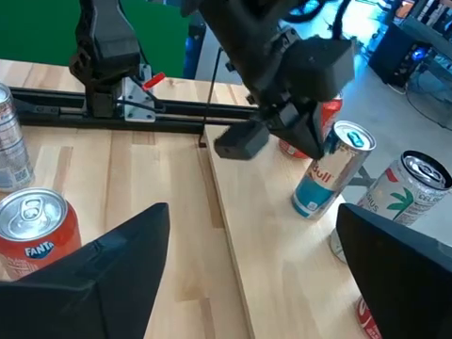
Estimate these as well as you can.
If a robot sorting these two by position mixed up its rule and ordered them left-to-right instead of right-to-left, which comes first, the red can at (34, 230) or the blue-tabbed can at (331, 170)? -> the red can
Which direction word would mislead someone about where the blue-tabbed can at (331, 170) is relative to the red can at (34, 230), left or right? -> left
